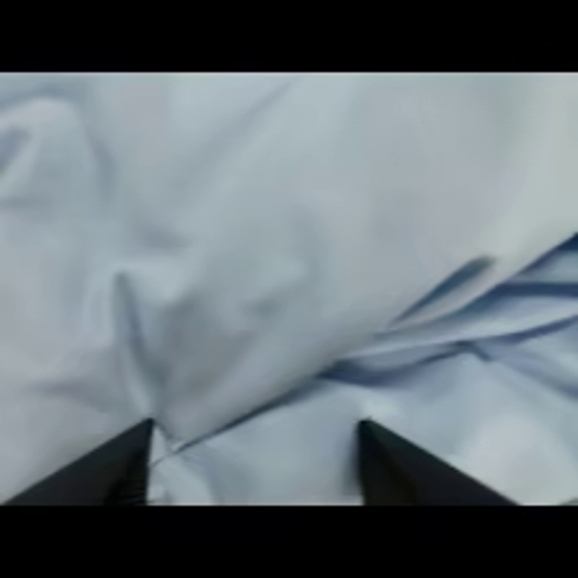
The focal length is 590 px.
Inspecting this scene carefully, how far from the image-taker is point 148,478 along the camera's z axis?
0.625ft

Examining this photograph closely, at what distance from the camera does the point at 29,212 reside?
214 millimetres

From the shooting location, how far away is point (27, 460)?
0.22 m

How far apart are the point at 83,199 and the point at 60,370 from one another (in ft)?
0.21

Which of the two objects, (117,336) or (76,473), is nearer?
(76,473)

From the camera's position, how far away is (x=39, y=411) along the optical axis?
215mm

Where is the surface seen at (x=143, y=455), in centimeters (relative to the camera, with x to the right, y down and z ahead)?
(-3.3, 4.1, 17.9)

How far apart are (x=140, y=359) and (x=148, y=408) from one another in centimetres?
1.8

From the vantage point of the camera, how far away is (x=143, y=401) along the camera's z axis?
0.712 ft

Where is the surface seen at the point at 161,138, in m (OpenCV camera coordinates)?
(-0.032, -0.066, 0.213)

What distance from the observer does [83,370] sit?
0.21 meters

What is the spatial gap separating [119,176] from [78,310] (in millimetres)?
51

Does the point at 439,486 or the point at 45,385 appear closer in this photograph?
the point at 439,486

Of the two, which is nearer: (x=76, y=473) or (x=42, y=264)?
(x=76, y=473)

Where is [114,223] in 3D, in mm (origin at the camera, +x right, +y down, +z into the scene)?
(-50, -36, 217)

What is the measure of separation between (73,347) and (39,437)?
35mm

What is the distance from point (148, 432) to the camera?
186mm

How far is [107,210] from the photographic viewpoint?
21.7cm

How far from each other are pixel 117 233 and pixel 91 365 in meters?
0.05

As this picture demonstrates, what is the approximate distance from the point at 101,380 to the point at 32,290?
41 millimetres

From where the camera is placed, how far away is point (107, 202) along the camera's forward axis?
0.22 m
